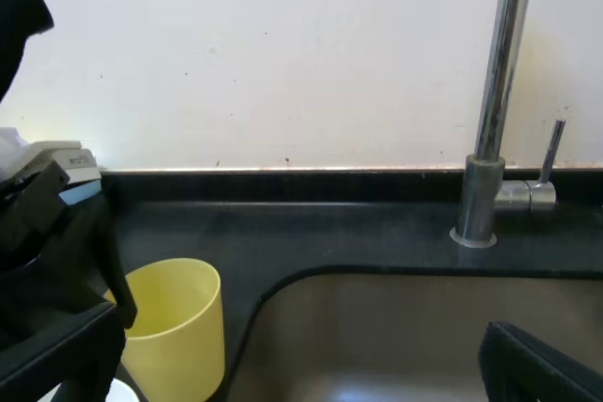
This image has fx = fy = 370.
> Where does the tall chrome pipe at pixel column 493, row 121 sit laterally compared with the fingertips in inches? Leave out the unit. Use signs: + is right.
6.8
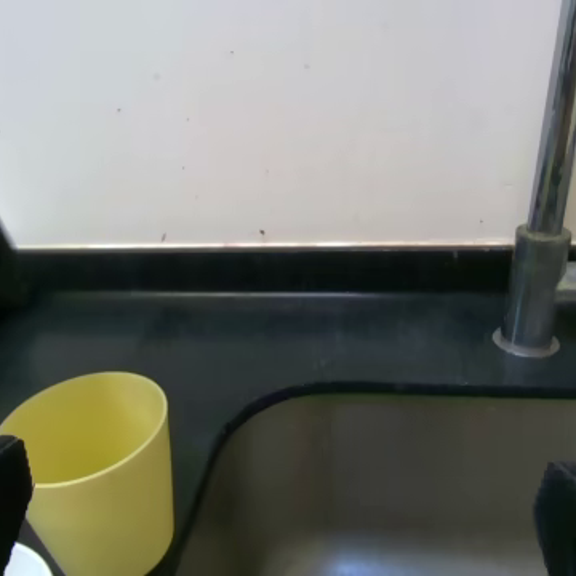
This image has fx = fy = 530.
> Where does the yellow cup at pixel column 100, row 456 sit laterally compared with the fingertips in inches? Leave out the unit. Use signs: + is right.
-3.8
